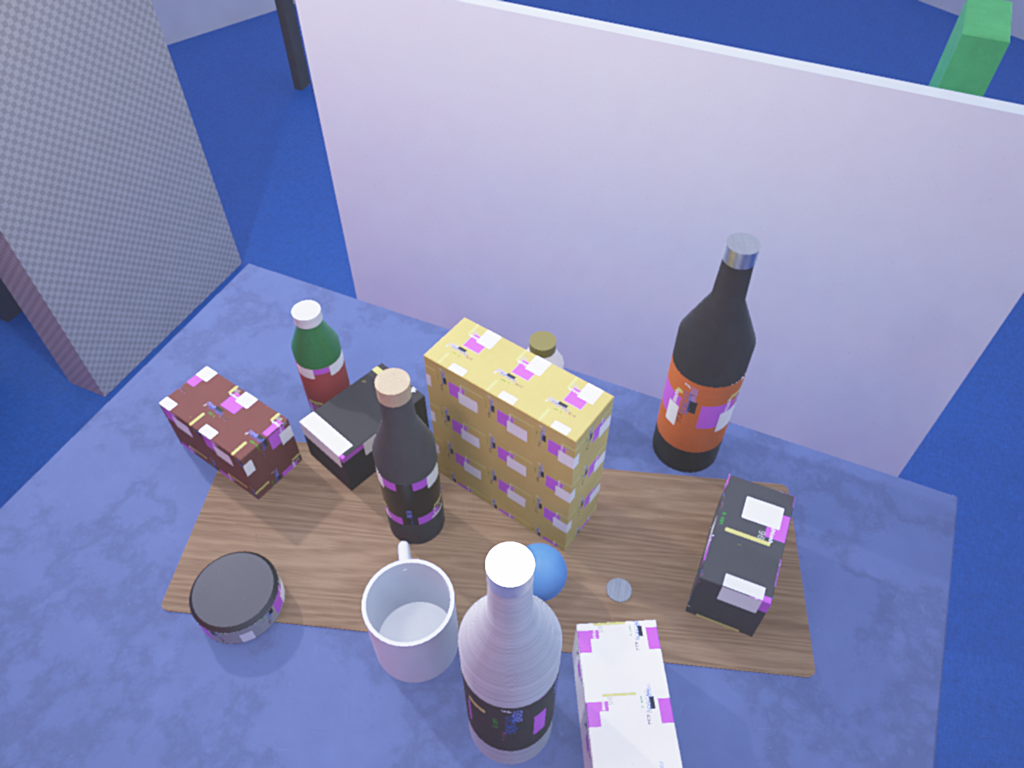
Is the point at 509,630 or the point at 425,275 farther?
the point at 425,275

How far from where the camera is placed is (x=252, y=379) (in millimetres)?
972

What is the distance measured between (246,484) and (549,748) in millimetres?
417

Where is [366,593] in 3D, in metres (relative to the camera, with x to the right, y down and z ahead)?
(-0.130, 0.187, 0.690)

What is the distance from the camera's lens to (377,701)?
717mm

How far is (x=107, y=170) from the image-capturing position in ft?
5.821

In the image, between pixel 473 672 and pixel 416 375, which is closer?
pixel 473 672

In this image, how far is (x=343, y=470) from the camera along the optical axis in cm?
83.6

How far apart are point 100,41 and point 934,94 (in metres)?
1.626

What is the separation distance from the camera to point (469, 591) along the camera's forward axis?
0.786 m

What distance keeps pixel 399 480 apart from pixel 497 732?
0.236 meters

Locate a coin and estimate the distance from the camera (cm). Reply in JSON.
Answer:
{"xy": [618, 590], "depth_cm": 78.4}

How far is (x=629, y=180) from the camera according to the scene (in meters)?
1.029

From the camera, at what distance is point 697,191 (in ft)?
3.274

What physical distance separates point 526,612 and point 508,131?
0.738 m

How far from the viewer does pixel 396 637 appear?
75.0 cm

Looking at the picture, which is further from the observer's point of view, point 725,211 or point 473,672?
point 725,211

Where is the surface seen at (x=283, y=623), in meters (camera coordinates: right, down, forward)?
(-0.226, 0.237, 0.766)
